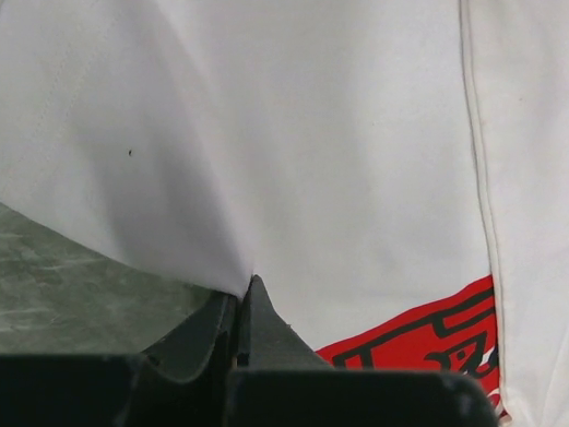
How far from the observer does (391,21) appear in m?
0.170

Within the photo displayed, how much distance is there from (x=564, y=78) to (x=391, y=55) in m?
0.094

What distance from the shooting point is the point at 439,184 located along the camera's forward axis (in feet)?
0.701

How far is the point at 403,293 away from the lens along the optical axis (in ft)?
0.790

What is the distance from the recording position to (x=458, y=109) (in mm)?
198

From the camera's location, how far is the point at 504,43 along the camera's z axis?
0.190 metres

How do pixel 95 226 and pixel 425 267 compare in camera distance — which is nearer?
pixel 95 226

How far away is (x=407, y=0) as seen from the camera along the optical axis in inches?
6.62

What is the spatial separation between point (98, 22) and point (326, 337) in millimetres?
186

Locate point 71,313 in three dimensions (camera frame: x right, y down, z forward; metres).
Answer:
(-0.094, 0.044, 0.182)

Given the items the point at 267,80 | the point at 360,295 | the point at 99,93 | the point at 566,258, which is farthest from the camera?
the point at 566,258

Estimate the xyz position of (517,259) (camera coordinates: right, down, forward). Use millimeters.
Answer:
(137, 27, 257)

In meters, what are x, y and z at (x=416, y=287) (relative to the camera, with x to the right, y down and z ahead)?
(0.074, 0.042, 0.242)

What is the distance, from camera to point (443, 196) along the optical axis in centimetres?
21.8

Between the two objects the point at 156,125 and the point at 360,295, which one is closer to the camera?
the point at 156,125

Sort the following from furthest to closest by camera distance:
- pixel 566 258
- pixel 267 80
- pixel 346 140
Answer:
pixel 566 258
pixel 346 140
pixel 267 80

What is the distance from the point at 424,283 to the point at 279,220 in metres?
0.101

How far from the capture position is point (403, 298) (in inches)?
9.55

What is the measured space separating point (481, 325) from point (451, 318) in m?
0.029

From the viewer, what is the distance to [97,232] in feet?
0.534

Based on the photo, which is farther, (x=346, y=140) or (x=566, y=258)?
(x=566, y=258)

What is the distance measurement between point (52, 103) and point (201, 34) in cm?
5.6

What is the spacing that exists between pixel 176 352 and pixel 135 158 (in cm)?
9.5
